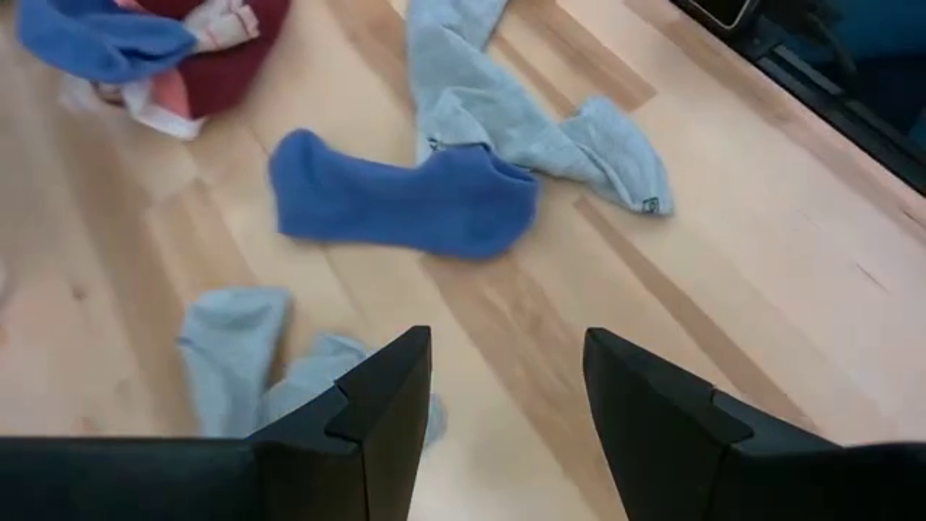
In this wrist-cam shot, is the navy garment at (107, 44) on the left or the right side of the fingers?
Left.
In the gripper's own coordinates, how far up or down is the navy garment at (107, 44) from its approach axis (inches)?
3.3 inches up.
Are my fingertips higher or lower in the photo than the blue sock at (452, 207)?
Lower.
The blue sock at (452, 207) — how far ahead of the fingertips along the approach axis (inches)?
Roughly 6.0 inches.
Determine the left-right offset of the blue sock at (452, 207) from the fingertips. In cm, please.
1.9 centimetres to the left.
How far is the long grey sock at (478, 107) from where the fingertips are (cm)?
Roughly 20.4 centimetres.
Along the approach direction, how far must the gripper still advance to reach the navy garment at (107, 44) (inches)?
Roughly 7.4 inches.
